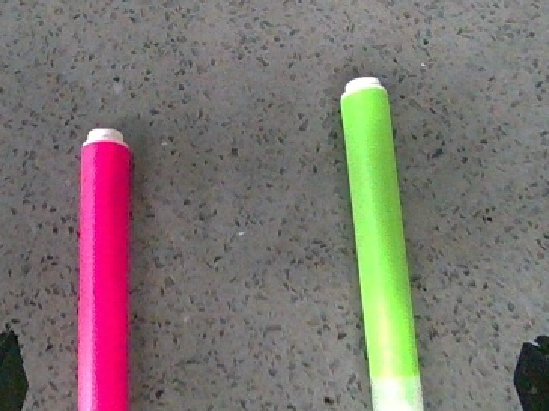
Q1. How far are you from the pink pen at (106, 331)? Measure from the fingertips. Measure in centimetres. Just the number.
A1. 8.9

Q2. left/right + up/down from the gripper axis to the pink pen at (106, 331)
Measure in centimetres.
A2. left 3.9 and down 5.0

